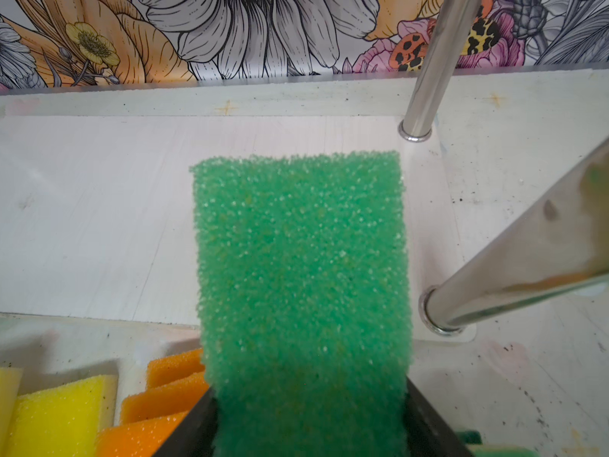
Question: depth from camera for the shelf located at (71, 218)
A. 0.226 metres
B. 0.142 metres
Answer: A. 0.226 metres

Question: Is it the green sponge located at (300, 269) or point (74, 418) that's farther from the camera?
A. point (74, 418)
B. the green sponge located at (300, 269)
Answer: A. point (74, 418)

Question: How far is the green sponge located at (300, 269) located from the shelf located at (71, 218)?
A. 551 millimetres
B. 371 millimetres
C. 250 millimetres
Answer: C. 250 millimetres

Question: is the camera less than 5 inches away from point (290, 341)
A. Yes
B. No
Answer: A. Yes

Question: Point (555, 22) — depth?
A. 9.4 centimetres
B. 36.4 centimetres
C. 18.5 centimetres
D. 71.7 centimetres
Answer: B. 36.4 centimetres

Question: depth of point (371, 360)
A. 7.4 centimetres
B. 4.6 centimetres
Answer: A. 7.4 centimetres

